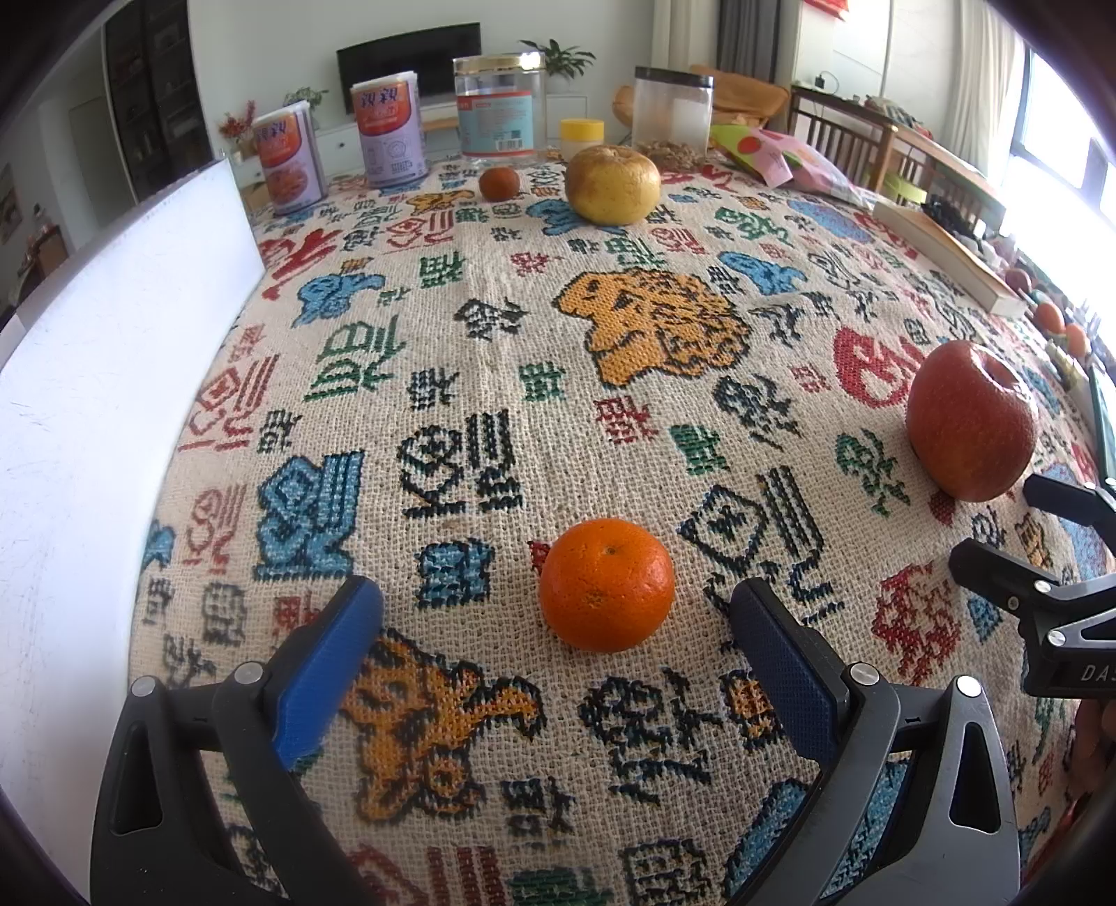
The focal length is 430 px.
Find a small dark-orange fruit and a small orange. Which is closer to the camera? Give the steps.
Small dark-orange fruit: pixel (500, 183), depth ≈ 27.9 cm
Small orange: pixel (607, 585), depth ≈ 9.2 cm
Comparison: 9.2 < 27.9
Closer: small orange
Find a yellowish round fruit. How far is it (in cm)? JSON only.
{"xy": [612, 183], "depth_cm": 22.5}
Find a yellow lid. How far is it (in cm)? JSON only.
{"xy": [582, 137], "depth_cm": 34.6}
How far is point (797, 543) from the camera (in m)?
0.121
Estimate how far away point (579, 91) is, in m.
1.931
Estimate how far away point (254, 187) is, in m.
1.735
